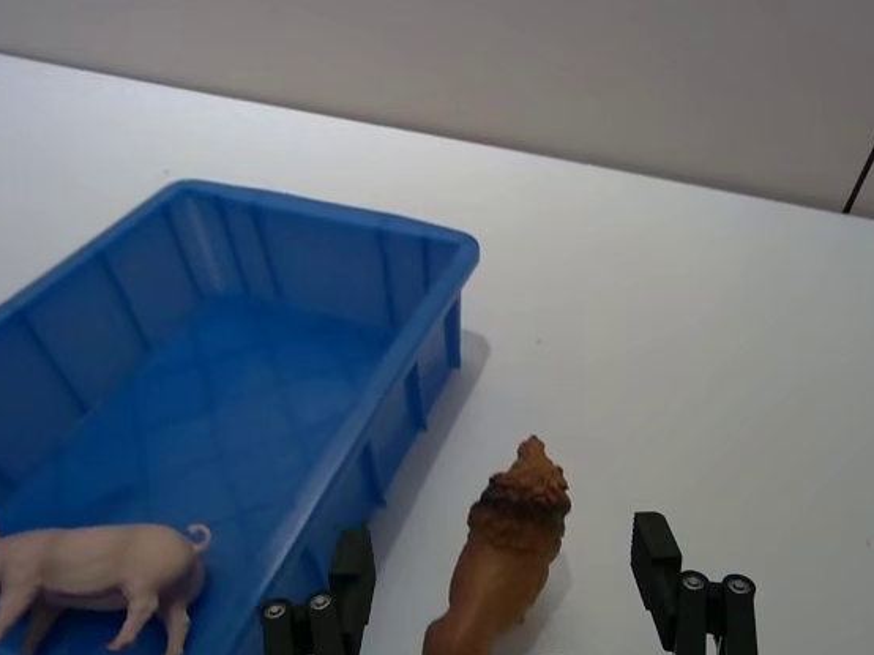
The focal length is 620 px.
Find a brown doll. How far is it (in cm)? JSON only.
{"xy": [504, 559], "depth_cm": 20.4}
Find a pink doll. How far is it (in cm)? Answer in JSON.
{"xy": [92, 573], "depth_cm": 22.0}
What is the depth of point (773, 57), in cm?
41.6
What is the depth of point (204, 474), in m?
0.287
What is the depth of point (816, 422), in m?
0.317
